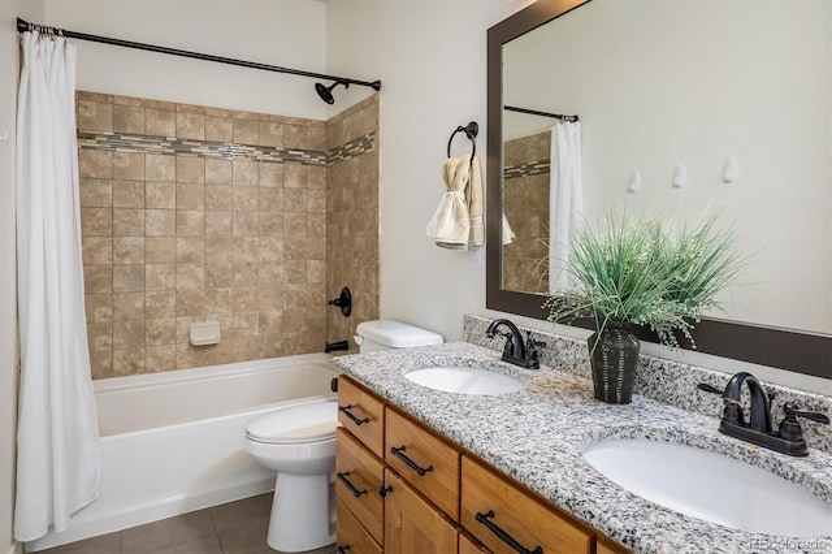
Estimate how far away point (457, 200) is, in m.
1.926
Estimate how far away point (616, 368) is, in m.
1.235
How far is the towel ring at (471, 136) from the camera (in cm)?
197.4
